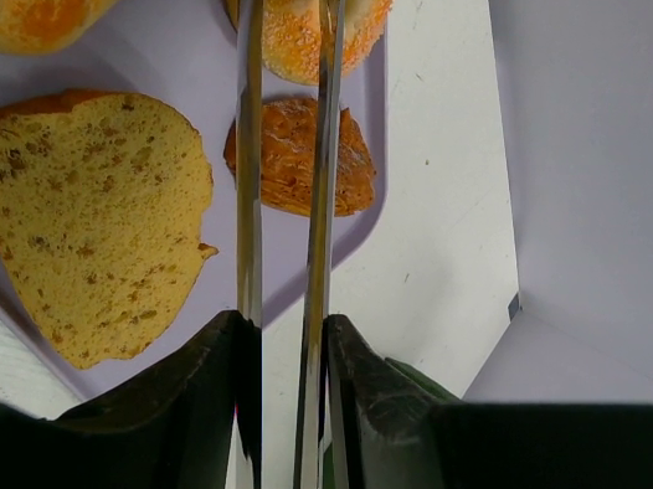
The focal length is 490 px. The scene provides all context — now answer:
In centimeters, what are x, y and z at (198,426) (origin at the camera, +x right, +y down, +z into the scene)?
(-2.5, 3.6, 9.3)

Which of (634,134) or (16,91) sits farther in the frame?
(634,134)

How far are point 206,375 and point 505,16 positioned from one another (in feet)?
1.199

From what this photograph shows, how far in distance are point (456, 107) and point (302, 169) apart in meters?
0.203

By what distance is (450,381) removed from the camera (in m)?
0.804

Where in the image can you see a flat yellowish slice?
(99, 220)

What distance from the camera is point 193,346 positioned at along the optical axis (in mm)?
111

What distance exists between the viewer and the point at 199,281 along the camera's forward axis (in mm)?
251

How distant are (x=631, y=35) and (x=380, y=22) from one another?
200 millimetres

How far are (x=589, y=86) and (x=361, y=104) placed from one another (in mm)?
202

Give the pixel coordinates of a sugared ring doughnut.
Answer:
[363,10]

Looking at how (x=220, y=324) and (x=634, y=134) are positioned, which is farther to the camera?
(x=634, y=134)

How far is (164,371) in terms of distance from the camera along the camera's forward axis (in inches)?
3.69

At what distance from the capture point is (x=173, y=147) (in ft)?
0.572

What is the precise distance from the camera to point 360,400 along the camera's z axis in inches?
3.18

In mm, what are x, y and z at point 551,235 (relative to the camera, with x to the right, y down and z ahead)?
(287, -11, 636)

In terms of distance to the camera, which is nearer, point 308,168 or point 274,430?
point 308,168

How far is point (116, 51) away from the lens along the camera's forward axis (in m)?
0.170

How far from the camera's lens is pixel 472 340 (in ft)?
2.608
